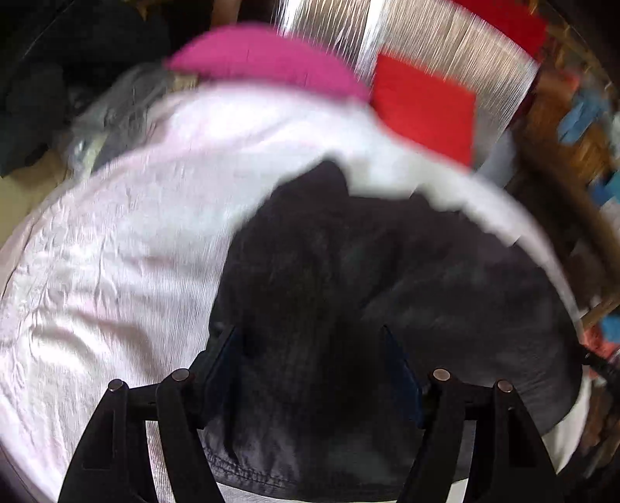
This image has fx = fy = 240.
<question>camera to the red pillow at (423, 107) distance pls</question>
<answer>In camera coordinates, the red pillow at (423, 107) has a depth of 54.8 centimeters.</answer>
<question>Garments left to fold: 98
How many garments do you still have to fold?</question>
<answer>I still have 98 garments to fold.</answer>
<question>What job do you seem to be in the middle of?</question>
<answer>Handling or folding a garment</answer>
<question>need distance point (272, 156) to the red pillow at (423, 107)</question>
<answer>The vector from point (272, 156) to the red pillow at (423, 107) has a length of 55.1 centimeters.</answer>
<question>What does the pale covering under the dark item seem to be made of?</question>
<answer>It seems to be made of fabric.</answer>
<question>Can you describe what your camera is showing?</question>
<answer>Two black gripper fingers reach over a dark piece of clothing spread on a pale, rumpled cover, with bright cushions and clutter around the edges.</answer>
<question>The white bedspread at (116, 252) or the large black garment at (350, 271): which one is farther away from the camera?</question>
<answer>In terms of distance to the camera, between the white bedspread at (116, 252) and the large black garment at (350, 271) the larger belongs to the white bedspread.</answer>
